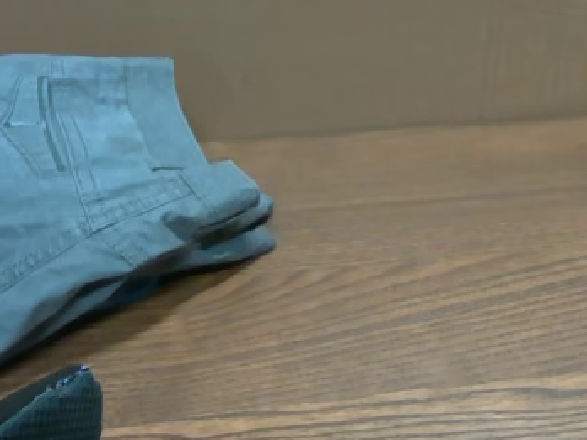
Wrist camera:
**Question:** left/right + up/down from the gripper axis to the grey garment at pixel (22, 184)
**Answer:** Left by 198 mm / down by 58 mm.

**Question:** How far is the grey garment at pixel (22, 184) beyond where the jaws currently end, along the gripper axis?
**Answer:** 218 mm.

